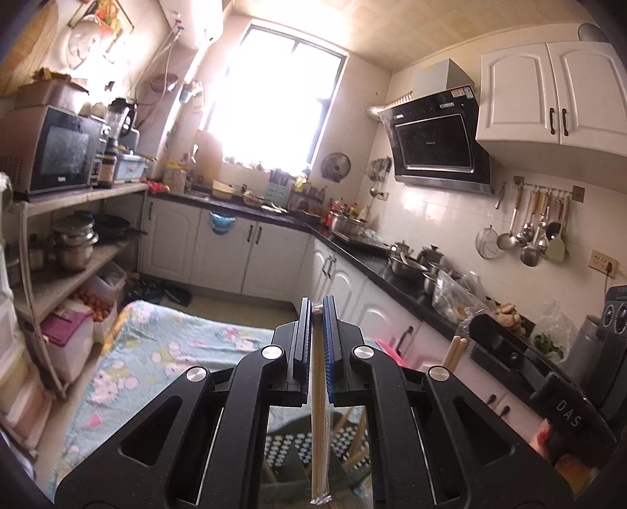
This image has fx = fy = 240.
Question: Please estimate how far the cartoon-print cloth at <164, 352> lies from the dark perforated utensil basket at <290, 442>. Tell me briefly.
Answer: Somewhere around 0.34 m.

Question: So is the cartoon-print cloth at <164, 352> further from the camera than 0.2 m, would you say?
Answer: yes

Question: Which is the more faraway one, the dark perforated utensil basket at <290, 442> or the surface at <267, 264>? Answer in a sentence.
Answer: The surface at <267, 264> is farther.

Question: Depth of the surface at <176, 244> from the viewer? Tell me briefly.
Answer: Looks like 1.53 m.

